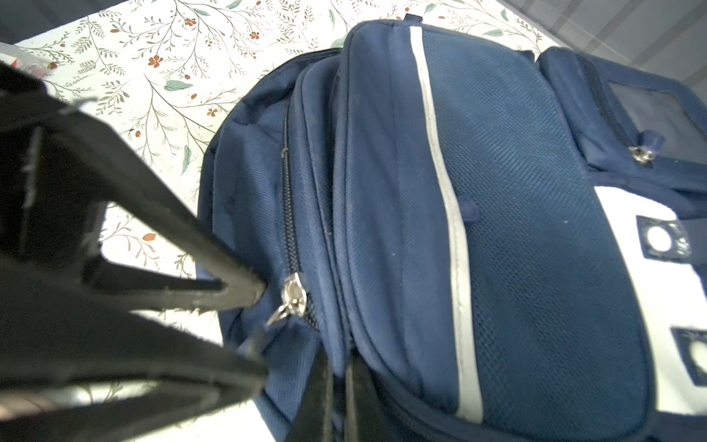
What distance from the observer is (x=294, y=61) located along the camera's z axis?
17.1 cm

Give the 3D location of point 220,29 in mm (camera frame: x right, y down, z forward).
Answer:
(-162, -233, 333)

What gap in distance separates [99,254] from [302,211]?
8.0cm

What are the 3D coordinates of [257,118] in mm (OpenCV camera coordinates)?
(-52, -56, 154)

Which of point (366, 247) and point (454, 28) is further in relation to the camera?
point (454, 28)

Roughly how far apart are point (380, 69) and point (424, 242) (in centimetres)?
10.1

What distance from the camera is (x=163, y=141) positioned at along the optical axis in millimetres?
268

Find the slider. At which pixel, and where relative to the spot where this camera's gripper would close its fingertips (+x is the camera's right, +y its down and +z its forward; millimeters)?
(293, 293), offset (-18, -22, 3)

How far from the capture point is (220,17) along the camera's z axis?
341 mm

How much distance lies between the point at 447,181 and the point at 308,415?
0.098 metres

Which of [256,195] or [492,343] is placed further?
[256,195]

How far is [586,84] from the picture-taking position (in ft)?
0.589

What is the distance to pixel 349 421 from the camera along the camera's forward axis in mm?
62

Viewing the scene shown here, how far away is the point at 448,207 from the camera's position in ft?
0.346

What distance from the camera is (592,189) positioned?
0.126 metres

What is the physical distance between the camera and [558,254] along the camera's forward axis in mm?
108

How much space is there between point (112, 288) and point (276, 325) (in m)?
0.064
